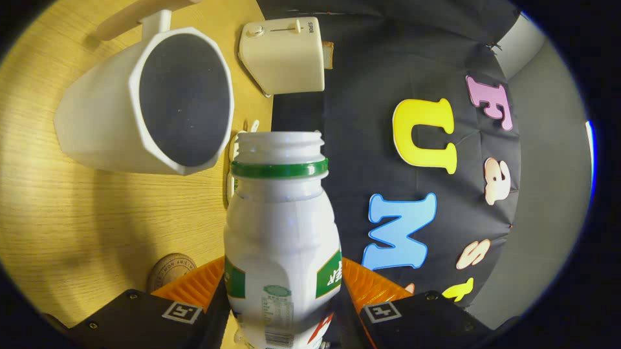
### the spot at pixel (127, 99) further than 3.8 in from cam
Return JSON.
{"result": false}

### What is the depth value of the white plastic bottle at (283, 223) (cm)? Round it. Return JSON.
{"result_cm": 8}

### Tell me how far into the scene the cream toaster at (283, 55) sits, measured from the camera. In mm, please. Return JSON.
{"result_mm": 356}

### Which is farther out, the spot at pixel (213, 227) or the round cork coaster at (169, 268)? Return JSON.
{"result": "spot at pixel (213, 227)"}

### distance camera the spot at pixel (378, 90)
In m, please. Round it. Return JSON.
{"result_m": 0.79}

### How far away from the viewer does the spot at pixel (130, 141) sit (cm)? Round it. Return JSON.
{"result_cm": 7}

